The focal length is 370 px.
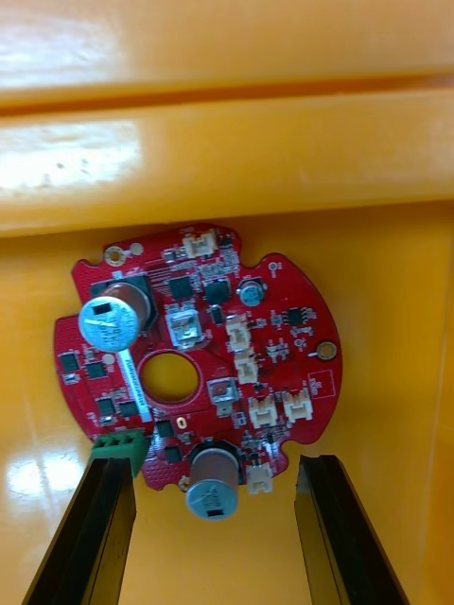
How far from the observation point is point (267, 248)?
0.381 feet

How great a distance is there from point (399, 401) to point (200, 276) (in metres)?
0.088

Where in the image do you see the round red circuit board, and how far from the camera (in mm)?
(274, 351), 115 mm

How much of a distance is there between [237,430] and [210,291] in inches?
1.92

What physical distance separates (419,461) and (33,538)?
0.152 m

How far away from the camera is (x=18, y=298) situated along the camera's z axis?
115 millimetres

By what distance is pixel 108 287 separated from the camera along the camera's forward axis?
10.6 centimetres

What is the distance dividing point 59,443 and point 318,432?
0.294 feet

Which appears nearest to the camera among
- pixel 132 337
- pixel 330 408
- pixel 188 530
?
pixel 132 337

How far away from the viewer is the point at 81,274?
110 millimetres

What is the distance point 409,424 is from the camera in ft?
0.458

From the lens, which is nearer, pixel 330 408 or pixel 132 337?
pixel 132 337

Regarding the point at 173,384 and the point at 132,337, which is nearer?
the point at 132,337

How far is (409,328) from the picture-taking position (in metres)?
0.128

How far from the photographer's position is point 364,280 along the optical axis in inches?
4.82

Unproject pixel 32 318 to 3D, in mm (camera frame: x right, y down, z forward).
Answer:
(-59, 8, 117)

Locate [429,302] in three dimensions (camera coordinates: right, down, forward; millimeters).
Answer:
(73, 3, 126)

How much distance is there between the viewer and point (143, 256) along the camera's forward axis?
0.360 feet
